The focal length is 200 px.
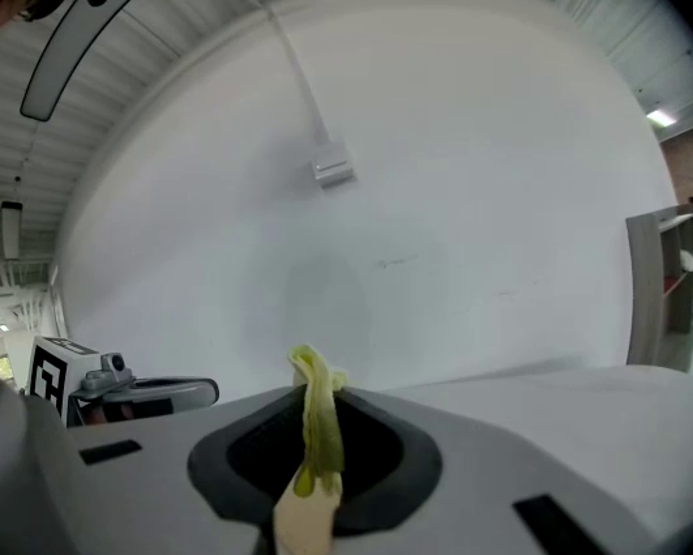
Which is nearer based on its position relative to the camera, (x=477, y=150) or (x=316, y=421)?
(x=316, y=421)

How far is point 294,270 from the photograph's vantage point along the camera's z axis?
1.593ft

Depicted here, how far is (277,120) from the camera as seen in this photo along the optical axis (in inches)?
18.73

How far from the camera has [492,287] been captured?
0.430m

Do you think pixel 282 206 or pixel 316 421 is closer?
pixel 316 421

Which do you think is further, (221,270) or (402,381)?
(221,270)

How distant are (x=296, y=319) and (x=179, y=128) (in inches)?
34.86

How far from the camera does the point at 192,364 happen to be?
532 millimetres

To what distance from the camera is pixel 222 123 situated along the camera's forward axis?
49.5cm

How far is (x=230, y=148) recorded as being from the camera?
0.495m

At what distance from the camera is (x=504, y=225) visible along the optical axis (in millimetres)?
424

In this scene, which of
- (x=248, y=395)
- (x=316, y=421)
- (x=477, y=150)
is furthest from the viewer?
(x=248, y=395)

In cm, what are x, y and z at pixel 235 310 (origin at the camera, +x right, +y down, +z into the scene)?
(-31.7, 9.3, 50.7)

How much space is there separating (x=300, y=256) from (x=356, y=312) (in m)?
0.196

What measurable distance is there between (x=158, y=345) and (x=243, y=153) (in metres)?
0.779

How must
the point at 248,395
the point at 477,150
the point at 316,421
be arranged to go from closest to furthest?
the point at 316,421
the point at 477,150
the point at 248,395

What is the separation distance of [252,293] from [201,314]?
0.703 ft

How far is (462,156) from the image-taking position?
43.1 centimetres

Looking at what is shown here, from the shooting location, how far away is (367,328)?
468 mm

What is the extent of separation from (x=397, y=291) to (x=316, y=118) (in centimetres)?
51.6

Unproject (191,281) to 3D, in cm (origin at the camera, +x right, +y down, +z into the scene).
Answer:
(-49.7, 0.9, 52.3)

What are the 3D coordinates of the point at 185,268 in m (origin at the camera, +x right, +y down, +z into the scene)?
(-0.522, -0.034, 0.525)

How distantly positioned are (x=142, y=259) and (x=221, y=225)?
449mm
